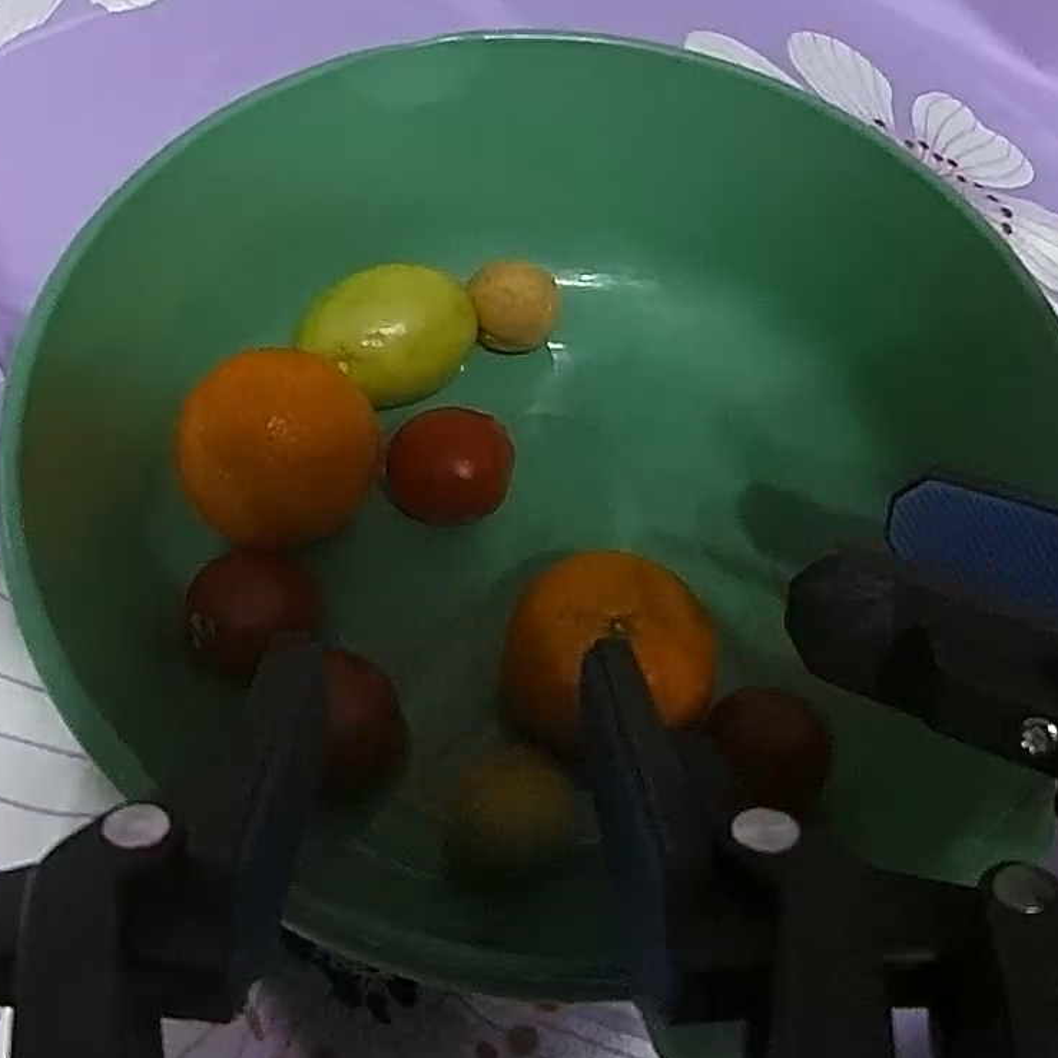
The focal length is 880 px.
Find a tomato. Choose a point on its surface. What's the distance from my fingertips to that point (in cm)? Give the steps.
Where the fingertips would meet: pixel (460, 671), depth ≈ 13.1 cm
Tomato: pixel (447, 458), depth ≈ 19.3 cm
Ahead = object depth - fingertip depth = 19.3 - 13.1 = 6.2 cm
Right of the fingertips ≈ -0.3 cm
Down from the fingertips ≈ -3.1 cm
Total distance = √(ahead² + right² + down²) = √(6.2² + (-0.3)² + (-3.1)²) = 6.9 cm
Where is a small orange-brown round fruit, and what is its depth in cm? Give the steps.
Pixel: (272, 440)
Opposite edges: (175, 438), (375, 459)
Size in the image = √((375 - 175)² + (459 - 438)²) = 201 px
Real size ≈ 4.3 cm
Depth = focal length × real size / size in the image = 880 × 4.3 / 201 = 18.8 cm
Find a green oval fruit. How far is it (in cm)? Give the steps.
Pixel: (400, 324)
Opposite edges: (337, 282), (454, 372)
Size in the image = √((454 - 337)² + (372 - 282)²) = 148 px
Real size ≈ 3.5 cm
Depth = focal length × real size / size in the image = 880 × 3.5 / 148 = 20.8 cm
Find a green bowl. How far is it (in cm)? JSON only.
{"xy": [798, 329], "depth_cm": 21.3}
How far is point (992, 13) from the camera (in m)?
0.41
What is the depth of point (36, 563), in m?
0.12
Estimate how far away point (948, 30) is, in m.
0.42
